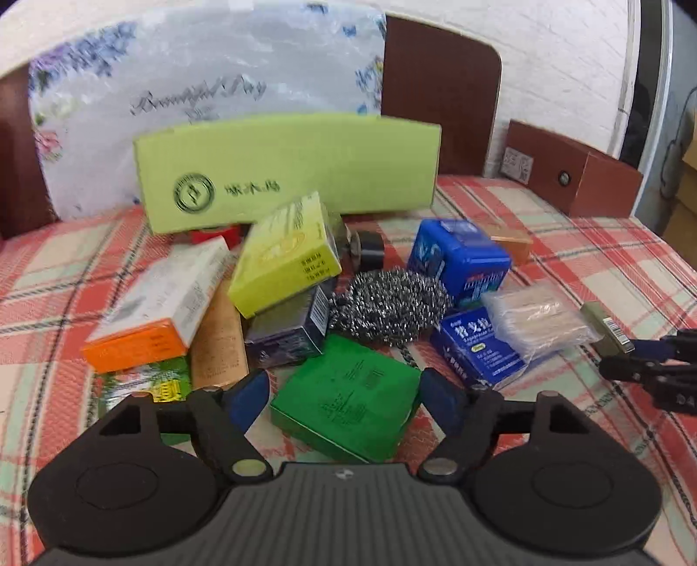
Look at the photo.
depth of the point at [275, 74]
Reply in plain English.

The point at [275, 74] is at a depth of 32.3 cm.

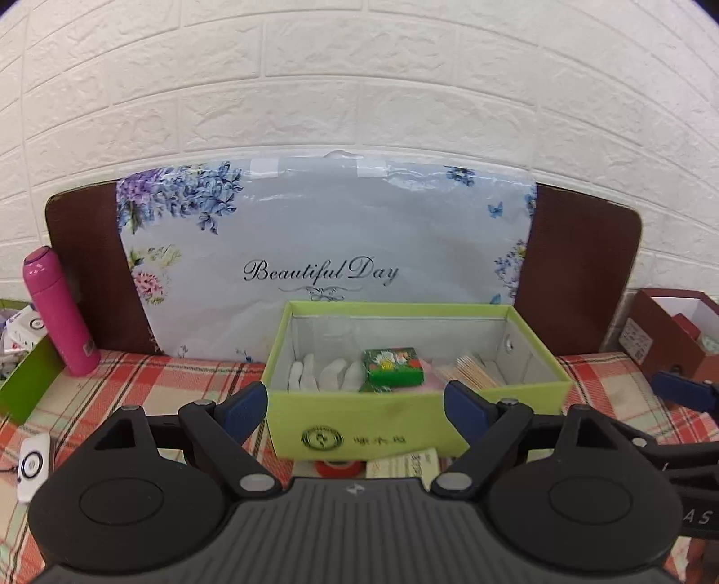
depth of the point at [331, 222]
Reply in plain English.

The point at [331, 222] is at a depth of 33.5 cm.

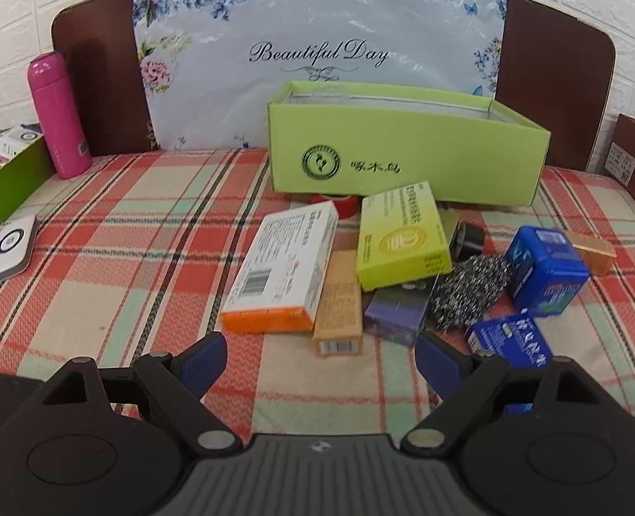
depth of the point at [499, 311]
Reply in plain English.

The point at [499, 311] is at a depth of 25.7 cm.

